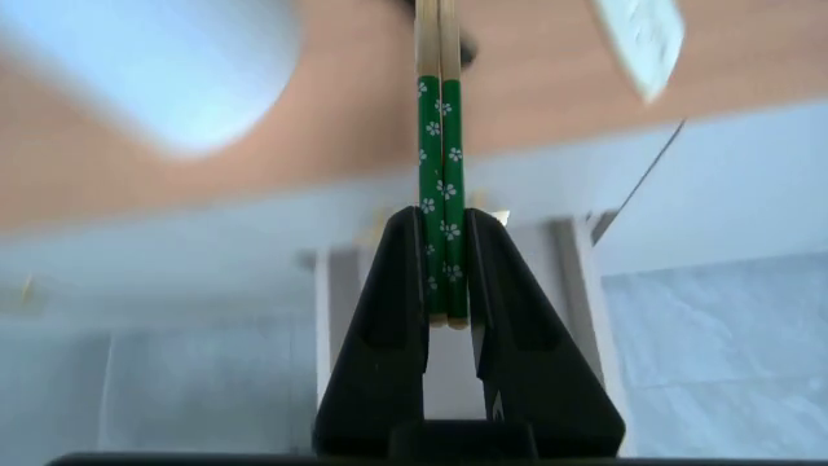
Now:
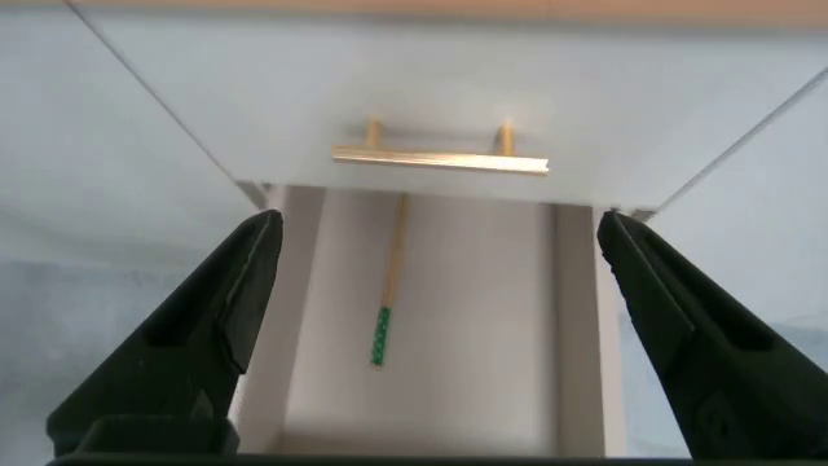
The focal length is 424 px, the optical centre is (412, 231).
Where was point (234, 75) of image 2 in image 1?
[284, 212]
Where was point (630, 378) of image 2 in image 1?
[664, 325]
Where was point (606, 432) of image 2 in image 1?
[609, 389]
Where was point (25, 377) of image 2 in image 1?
[159, 419]
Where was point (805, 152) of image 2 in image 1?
[699, 162]
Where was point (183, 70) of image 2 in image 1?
[251, 216]
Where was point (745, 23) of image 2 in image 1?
[596, 131]
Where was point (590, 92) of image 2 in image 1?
[520, 172]
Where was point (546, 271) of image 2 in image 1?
[553, 260]
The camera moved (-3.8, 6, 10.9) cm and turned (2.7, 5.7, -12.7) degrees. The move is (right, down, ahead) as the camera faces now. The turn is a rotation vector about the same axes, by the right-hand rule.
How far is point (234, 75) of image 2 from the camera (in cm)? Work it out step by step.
In image 1: (284, 212)
Lens distortion: small
Corrected for the turn = (284, 212) rotated by (-2.7, -5.7, 12.7) degrees = (243, 198)
Shift in y = 198 - 75 = 123 px
Pixels from centre = 198 - 231 = -33 px
Depth = (focal length * move down - pixels from centre * move ahead) / shift = (424 * 6 - (-33) * 10.9) / 123 = (2544 - (-359.7)) / 123 = 2903.7 / 123 = 23.6 cm
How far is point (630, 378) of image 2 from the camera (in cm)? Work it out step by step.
In image 1: (664, 325)
Lens distortion: small
Corrected for the turn = (664, 325) rotated by (-2.7, -5.7, 12.7) degrees = (586, 388)
Shift in x = 586 - 630 = -44 px
Pixels from centre = 586 - 412 = 174 px
Depth = (focal length * move right - pixels from centre * move ahead) / shift = (424 * (-3.8) - 174 * 10.9) / (-44) = (-1611.2 - 1896.6) / (-44) = -3507.8 / (-44) = 79.7 cm
